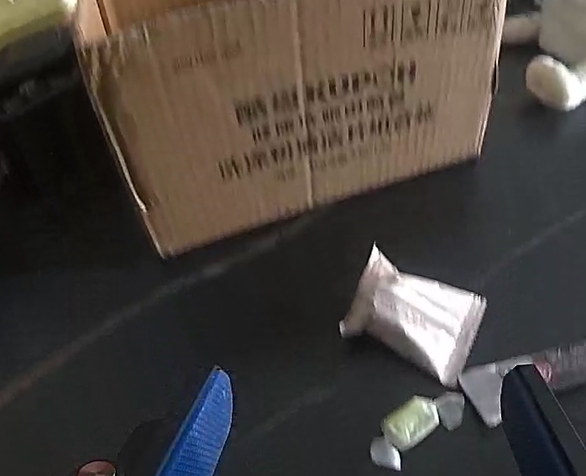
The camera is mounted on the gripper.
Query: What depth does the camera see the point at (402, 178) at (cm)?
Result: Close to 34.4 centimeters.
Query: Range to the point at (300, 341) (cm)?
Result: The point at (300, 341) sits about 27.2 centimeters away.
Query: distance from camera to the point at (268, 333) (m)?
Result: Maybe 0.277 meters.
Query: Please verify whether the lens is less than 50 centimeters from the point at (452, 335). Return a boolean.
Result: True
